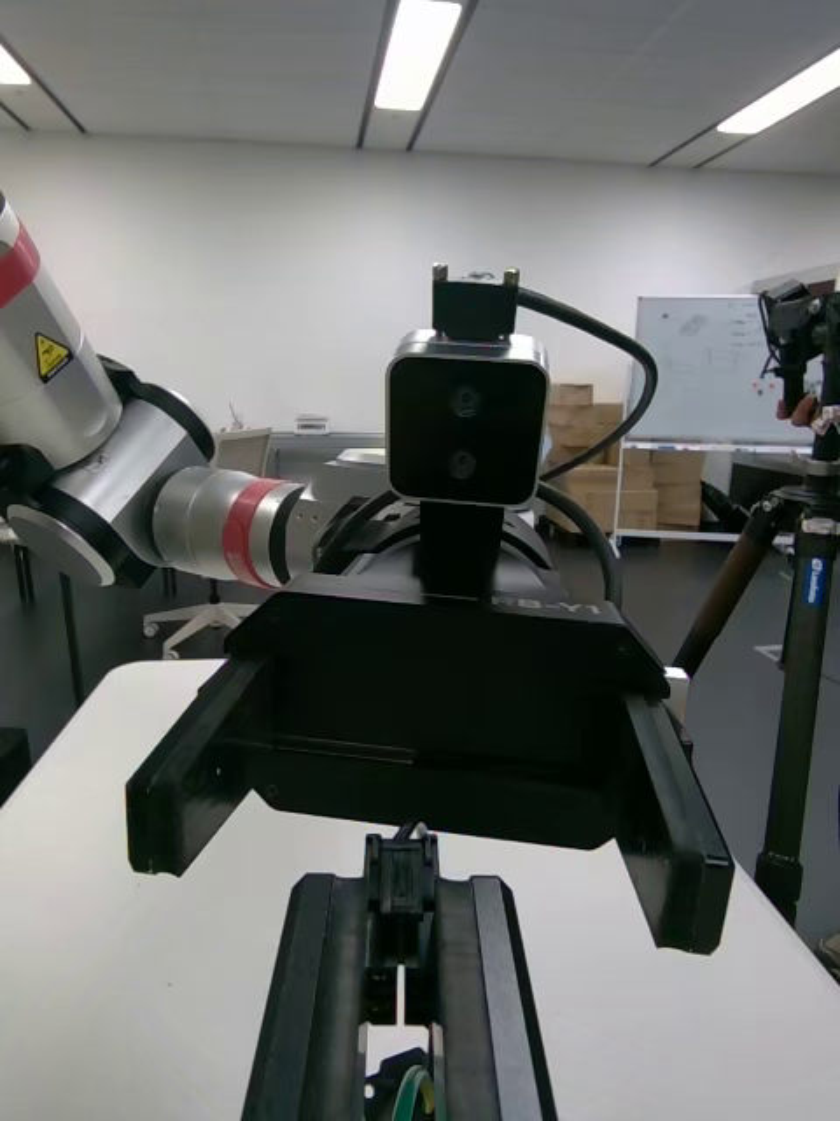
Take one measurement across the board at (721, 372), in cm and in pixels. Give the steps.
Actual span: about 92.2 cm
Edge pixels: (720, 442), (724, 297)
Span in pixels = sqrt((724 - 720)^2 + (442 - 297)^2) = 145 px
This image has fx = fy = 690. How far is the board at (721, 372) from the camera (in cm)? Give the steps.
Distance = focal length * actual span / span in pixels = 690 * 92.2 / 145 = 438.7 cm
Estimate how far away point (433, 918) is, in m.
0.09
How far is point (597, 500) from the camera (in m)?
4.83
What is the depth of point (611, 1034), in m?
0.47
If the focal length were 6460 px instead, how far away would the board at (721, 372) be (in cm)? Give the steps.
Distance = focal length * actual span / span in pixels = 6460 * 92.2 / 145 = 4107.7 cm
